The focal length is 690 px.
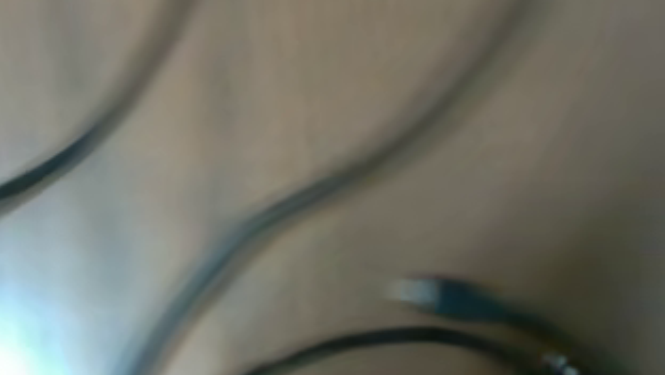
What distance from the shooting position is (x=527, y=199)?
0.814 feet

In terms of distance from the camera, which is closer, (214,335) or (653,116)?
(214,335)

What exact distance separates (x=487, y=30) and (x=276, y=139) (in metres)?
0.089

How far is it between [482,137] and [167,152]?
109 mm

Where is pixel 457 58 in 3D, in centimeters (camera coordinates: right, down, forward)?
(4.4, -4.6, 25.5)

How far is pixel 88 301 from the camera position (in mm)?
212

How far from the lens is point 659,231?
255 mm

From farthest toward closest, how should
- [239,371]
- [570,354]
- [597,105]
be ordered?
1. [597,105]
2. [570,354]
3. [239,371]

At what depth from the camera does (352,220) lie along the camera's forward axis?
0.768 feet

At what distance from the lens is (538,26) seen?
0.264 m

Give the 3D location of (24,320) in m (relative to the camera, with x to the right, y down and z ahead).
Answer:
(-0.096, 0.042, 0.207)

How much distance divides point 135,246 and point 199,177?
3.1 cm

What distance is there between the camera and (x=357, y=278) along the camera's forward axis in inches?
9.06

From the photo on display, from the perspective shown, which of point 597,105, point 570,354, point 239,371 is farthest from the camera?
point 597,105

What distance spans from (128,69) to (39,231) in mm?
62

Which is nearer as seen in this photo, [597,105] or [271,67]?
[271,67]

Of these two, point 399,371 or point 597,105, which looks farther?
point 597,105

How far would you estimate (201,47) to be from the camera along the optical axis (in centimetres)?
23.7

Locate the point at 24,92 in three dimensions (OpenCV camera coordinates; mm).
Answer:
(-104, -32, 221)

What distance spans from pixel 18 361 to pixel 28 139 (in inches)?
2.79

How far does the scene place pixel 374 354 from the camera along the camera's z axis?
226mm

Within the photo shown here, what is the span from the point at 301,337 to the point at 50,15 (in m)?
0.139

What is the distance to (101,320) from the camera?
21.1 cm
